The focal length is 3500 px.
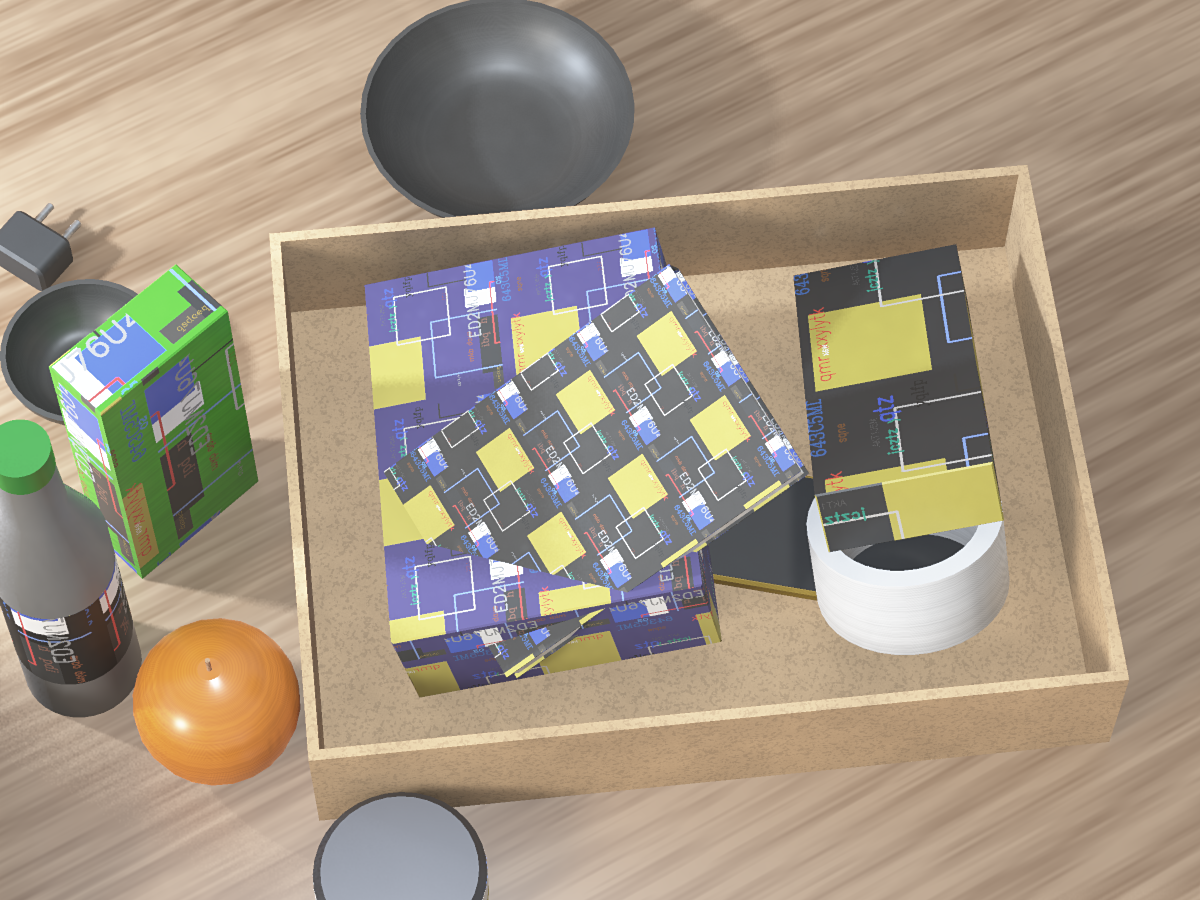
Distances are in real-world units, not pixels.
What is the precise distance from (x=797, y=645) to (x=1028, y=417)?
184 millimetres

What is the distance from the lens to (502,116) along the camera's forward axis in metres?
1.947

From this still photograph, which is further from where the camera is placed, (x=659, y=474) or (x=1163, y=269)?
(x=1163, y=269)

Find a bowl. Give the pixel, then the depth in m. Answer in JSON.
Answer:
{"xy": [497, 109], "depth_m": 1.949}

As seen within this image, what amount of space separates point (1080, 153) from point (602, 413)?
0.379 metres

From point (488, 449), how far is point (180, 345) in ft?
0.534

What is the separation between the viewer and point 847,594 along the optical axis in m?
1.733

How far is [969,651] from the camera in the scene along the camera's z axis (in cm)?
179.2

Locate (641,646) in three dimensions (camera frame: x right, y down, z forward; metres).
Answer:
(0.021, 0.097, 1.736)

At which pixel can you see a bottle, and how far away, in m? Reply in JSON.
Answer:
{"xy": [61, 583], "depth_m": 1.652}

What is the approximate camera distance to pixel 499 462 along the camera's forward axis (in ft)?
5.667

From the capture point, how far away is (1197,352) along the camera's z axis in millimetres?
1880

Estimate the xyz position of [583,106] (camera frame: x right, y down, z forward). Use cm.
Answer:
(-0.9, -19.1, 194.3)

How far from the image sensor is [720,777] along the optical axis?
1.757 metres

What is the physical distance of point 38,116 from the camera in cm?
195.1

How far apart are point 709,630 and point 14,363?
1.336 feet

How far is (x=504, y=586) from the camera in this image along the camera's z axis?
1714 millimetres

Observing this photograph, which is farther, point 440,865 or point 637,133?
point 637,133

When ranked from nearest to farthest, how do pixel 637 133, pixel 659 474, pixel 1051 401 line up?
pixel 659 474 < pixel 1051 401 < pixel 637 133
